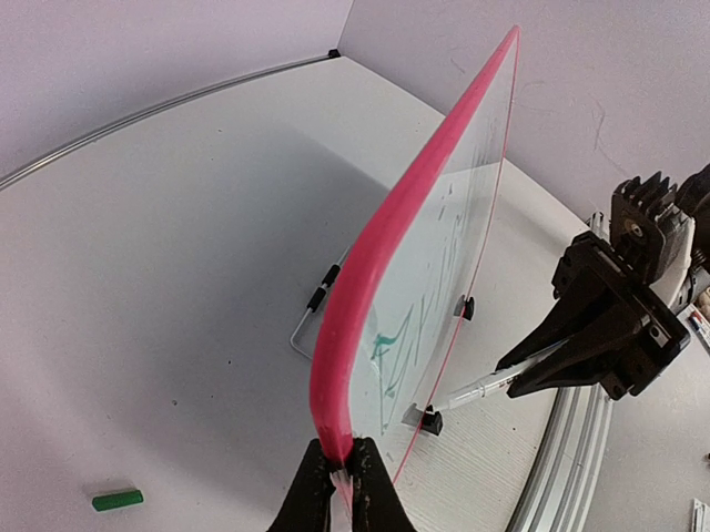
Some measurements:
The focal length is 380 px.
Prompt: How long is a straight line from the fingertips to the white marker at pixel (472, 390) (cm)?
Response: about 10.9 centimeters

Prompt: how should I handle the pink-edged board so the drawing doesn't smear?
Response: Grip the edge, don't touch the face

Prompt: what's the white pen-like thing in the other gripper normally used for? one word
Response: Writing

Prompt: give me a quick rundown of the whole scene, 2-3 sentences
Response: The near gripper is holding a pink-edged white board upright over a white table, with green marks on the board's face. On the right, a second black gripper holds a white marker close to the board. A small green cylinder, which looks like a marker cap, lies on the table at lower left.

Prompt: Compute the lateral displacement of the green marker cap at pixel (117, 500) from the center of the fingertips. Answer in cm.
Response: left: 18.2 centimeters

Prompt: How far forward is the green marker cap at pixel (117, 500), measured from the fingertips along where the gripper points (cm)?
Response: about 5.3 centimeters

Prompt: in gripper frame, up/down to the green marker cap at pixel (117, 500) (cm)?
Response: down: 18.0 centimeters

